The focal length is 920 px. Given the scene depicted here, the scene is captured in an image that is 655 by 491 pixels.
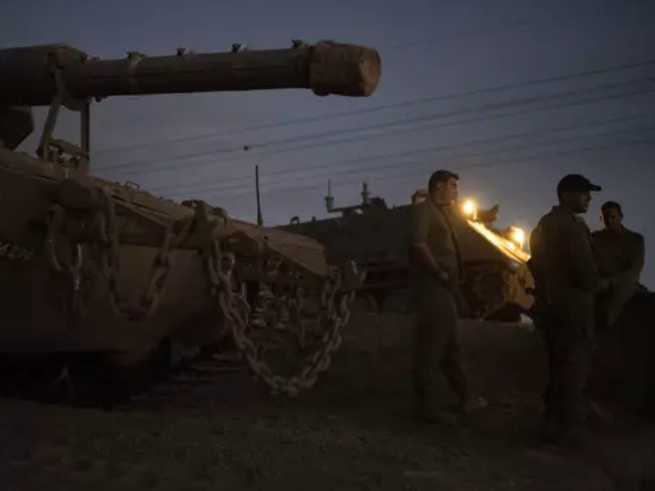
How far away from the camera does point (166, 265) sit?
13.1ft

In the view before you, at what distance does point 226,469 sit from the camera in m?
4.07

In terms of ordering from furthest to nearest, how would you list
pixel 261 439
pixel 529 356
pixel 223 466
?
1. pixel 529 356
2. pixel 261 439
3. pixel 223 466

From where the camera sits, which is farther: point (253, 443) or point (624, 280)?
point (624, 280)

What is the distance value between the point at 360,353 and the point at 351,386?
0.89 meters

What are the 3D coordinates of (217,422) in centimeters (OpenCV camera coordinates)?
(-68, 109, 566)

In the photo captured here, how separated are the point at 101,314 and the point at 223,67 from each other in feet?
5.69

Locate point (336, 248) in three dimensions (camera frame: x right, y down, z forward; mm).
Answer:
(150, 54, 15111)

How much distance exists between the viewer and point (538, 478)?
4.42 metres

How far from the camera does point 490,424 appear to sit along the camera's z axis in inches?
222

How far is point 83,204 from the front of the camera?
4.12 m

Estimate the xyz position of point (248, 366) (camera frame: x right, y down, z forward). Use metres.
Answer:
(-0.38, 0.58, 4.39)

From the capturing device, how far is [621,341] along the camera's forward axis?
6.46 metres

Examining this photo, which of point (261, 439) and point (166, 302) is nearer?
point (261, 439)

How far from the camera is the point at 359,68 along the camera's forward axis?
14.9 ft

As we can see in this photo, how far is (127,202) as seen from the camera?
459cm

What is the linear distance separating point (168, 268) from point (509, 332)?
5.15m

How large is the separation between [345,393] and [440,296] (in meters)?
1.51

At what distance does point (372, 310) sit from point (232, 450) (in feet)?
33.3

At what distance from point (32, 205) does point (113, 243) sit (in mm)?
488

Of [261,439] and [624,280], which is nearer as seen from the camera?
[261,439]

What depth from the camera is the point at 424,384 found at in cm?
558

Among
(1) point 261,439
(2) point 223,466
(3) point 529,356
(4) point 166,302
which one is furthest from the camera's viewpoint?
(3) point 529,356
